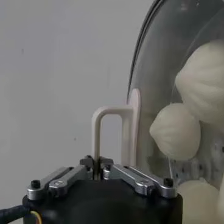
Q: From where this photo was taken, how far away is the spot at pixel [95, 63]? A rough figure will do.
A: Maybe 50 cm.
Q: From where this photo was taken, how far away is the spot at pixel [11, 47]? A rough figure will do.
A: Maybe 46 cm.
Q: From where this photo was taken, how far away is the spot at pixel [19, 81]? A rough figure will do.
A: Maybe 48 cm.
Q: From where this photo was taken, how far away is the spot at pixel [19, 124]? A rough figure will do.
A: Maybe 49 cm.
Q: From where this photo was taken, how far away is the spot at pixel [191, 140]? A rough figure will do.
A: Maybe 28 cm.
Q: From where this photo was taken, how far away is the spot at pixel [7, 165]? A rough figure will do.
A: Maybe 50 cm.
